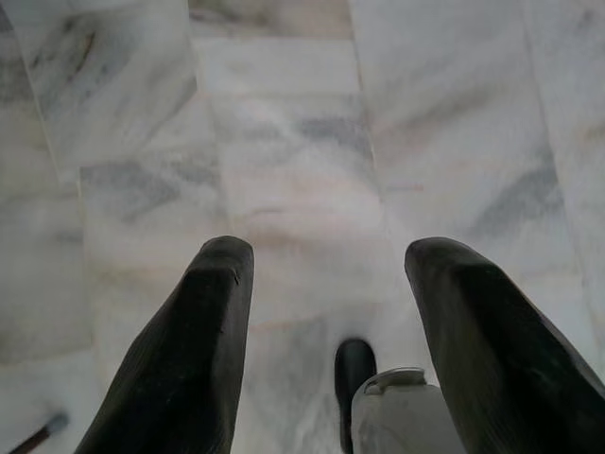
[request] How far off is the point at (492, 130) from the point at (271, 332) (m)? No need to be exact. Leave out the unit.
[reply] 0.54
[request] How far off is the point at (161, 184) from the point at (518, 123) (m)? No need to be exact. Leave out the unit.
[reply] 0.66
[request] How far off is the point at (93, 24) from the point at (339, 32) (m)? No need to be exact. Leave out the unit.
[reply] 0.52
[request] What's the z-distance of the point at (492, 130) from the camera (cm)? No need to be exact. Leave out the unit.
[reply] 70
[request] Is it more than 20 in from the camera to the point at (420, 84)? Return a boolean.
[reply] True
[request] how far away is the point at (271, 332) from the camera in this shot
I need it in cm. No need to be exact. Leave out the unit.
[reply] 67
